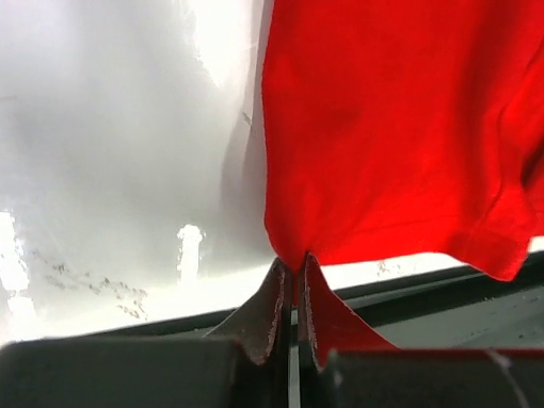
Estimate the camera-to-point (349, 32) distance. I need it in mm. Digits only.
110
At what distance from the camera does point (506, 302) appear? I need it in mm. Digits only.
267
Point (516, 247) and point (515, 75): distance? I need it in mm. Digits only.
88
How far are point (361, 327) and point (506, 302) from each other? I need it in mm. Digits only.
233
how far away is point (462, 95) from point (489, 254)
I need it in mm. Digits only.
85
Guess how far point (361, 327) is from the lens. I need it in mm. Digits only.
84
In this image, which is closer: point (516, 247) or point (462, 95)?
point (462, 95)
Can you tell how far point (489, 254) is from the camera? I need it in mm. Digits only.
186
